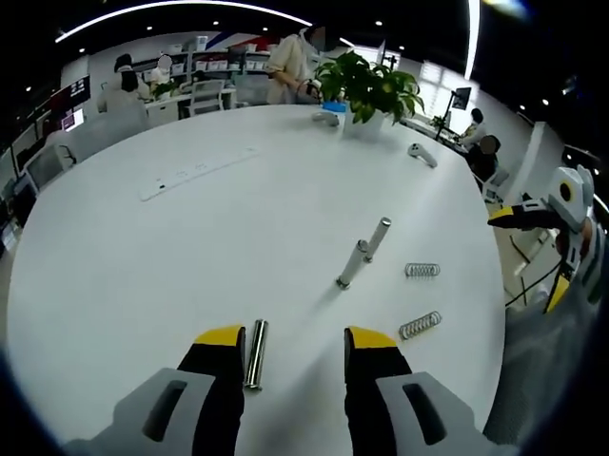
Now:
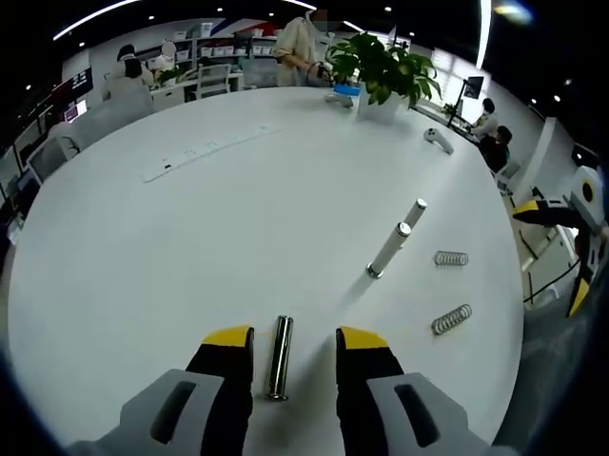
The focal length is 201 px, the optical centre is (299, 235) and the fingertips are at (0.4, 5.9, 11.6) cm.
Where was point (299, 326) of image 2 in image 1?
[273, 329]
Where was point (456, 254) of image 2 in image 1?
[427, 265]
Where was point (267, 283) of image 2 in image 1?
[249, 292]
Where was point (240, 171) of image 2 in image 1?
[228, 193]
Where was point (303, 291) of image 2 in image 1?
[279, 299]
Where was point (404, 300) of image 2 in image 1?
[372, 308]
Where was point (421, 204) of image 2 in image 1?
[385, 222]
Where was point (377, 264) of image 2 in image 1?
[345, 276]
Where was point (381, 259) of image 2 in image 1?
[348, 272]
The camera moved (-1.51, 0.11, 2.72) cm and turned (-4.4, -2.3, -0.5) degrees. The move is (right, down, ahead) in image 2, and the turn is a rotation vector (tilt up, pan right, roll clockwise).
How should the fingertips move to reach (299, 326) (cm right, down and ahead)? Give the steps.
In image 1: (273, 329)
Lens distortion: too large to triangulate
Estimated depth ≈ 13.6 cm
Right of the camera ≈ 0.0 cm
Down from the camera ≈ 6.6 cm
From the fingertips = (right, down, depth) − fingertips = (0.0, 6.6, 13.6) − (0.4, 5.9, 11.6) = (-0.4, 0.7, 2.0) cm
Is that point where the fingertips would close? no
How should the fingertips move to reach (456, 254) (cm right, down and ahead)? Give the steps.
In image 1: (427, 265)
Lens distortion: too large to triangulate
Estimated depth ≈ 18.7 cm
Right of the camera ≈ 18.9 cm
Down from the camera ≈ 2.2 cm
From the fingertips = (right, down, depth) − fingertips = (18.9, 2.2, 18.7) − (0.4, 5.9, 11.6) = (18.5, -3.7, 7.1) cm
Is that point where the fingertips would close? no
